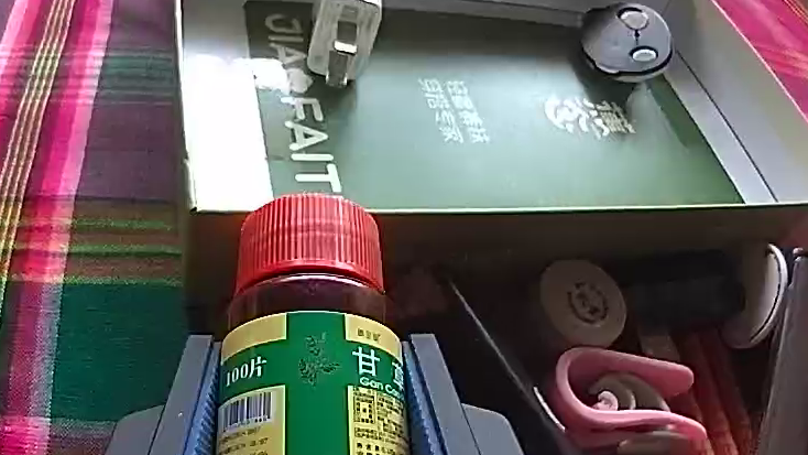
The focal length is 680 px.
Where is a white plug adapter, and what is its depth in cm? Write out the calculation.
Position in the image: (350, 10)
Endpoints: (315, 6), (381, 17)
Apparent size = sqrt((381 - 315)**2 + (17 - 6)**2) = 67 px
True size ~ 2.1 cm
Distance from the camera = focal length * true size / apparent size = 680 * 2.1 / 67 = 21.3 cm
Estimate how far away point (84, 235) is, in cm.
17.4
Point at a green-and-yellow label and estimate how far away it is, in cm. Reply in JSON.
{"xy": [313, 368], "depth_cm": 9.9}
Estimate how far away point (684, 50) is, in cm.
29.0
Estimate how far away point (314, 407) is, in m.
0.094
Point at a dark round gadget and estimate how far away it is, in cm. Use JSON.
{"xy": [626, 38], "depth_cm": 25.9}
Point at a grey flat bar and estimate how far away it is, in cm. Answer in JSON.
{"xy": [792, 379], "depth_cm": 15.1}
